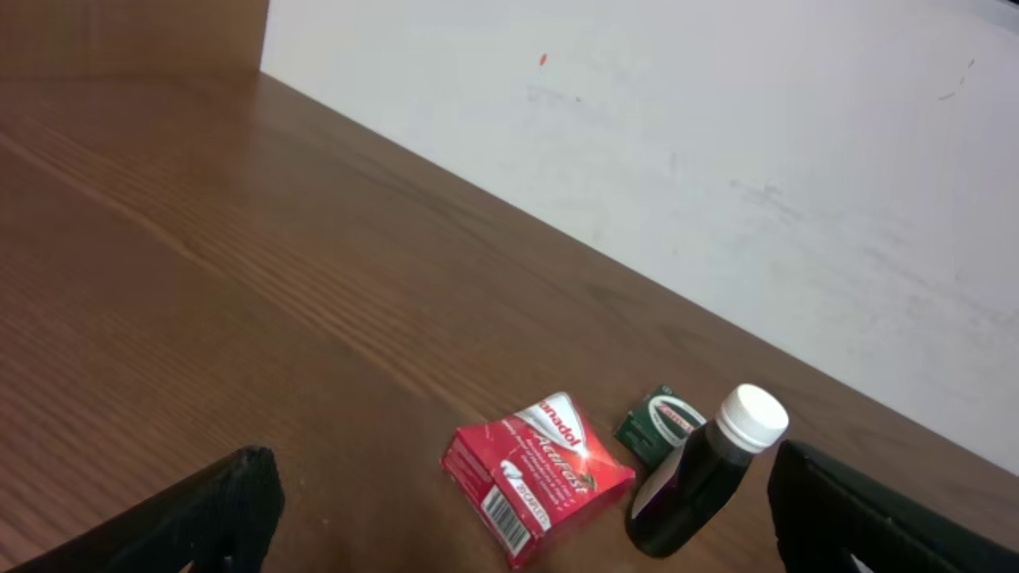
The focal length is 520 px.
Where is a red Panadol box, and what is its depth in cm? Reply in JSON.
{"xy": [529, 462], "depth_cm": 27.2}
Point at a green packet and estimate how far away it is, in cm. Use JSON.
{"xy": [659, 422], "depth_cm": 36.0}
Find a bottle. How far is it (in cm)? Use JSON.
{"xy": [688, 487], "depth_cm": 27.5}
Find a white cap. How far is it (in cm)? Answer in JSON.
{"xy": [752, 416], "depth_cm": 25.7}
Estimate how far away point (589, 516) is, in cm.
28.8
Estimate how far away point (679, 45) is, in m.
0.52
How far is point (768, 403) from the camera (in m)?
0.27
